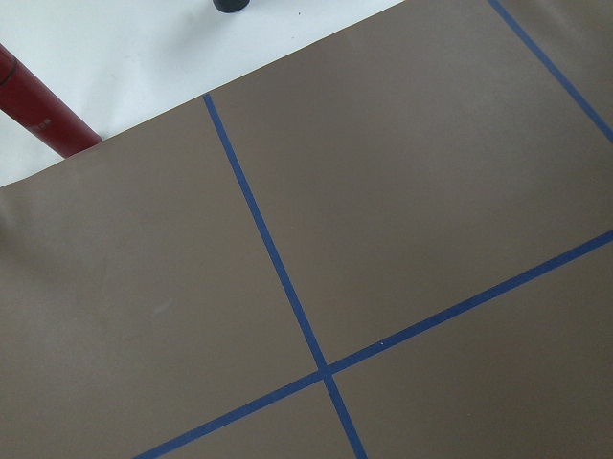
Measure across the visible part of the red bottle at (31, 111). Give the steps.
Actual span ≈ 5.5 cm
Opposite edges: (20, 124), (51, 91)
Apparent span = sqrt((51 - 20)^2 + (124 - 91)^2) = 45 px
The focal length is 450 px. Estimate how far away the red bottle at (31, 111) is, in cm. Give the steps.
Distance from the camera = focal length * actual span / apparent span = 450 * 5.5 / 45 = 55.0 cm
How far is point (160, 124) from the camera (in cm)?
59.3
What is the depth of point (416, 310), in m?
0.46
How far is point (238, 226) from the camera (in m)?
0.53
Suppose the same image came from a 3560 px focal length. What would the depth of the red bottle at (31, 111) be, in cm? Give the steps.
Distance from the camera = focal length * actual span / apparent span = 3560 * 5.5 / 45 = 435.1 cm
